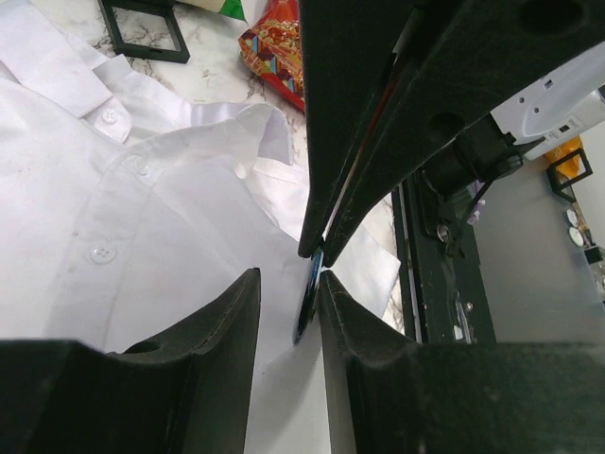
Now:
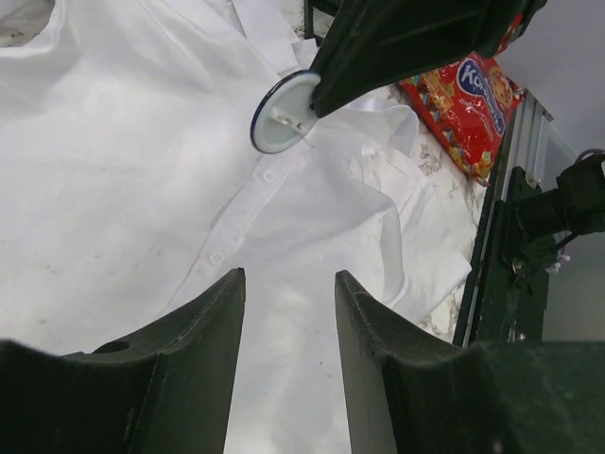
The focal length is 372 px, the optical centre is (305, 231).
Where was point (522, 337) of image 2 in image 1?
[469, 306]
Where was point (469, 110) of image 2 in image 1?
hidden
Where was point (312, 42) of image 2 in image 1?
[122, 58]
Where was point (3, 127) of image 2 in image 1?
out of view
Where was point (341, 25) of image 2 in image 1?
moved
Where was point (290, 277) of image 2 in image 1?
hidden
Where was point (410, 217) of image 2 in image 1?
hidden
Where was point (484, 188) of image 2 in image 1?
hidden
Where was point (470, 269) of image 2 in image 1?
[398, 263]
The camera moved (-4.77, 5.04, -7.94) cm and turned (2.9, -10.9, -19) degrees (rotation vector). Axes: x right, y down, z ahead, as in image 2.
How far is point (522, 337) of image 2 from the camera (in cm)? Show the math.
Same point in image 1: (469, 306)
Lens distortion: small
With the camera's turn undone = (469, 306) rotated by (-2.9, 10.9, 19) degrees = (522, 403)
Parallax in y = 403 - 337 = 66 px
Pixels from centre = 403 - 231 = 172 px
Depth = (focal length × move down - pixels from centre × move ahead) / parallax = (372 × 5.04 - 172 × (-7.94)) / 66 = (1874.88 - (-1365.68)) / 66 = 3240.56 / 66 = 49.1 cm
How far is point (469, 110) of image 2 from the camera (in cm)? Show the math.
Same point in image 1: hidden, so can't triangulate
Estimated depth ≈ 50.8 cm
